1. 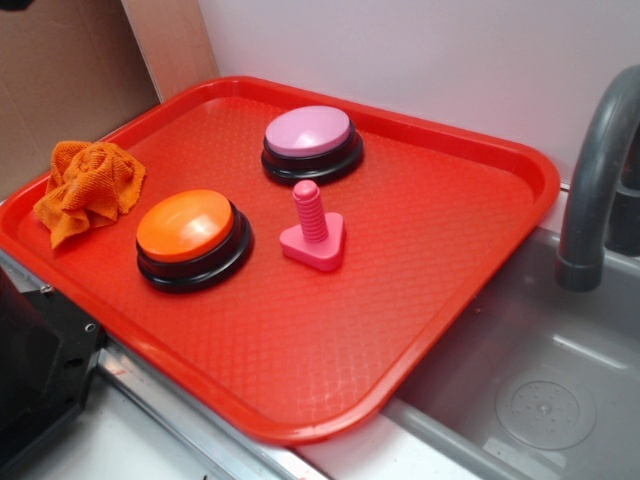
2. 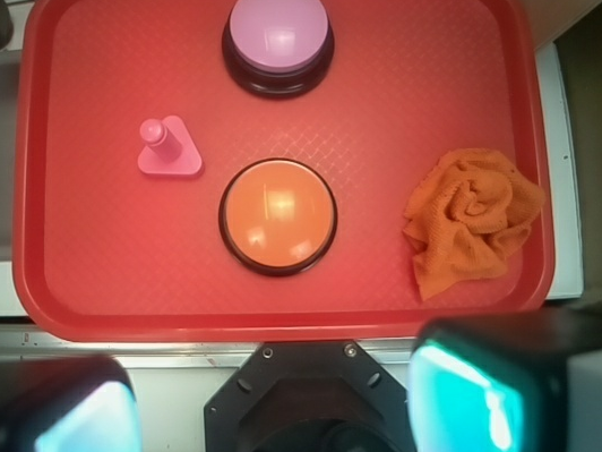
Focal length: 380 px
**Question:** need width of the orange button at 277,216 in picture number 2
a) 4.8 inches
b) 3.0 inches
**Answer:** b) 3.0 inches

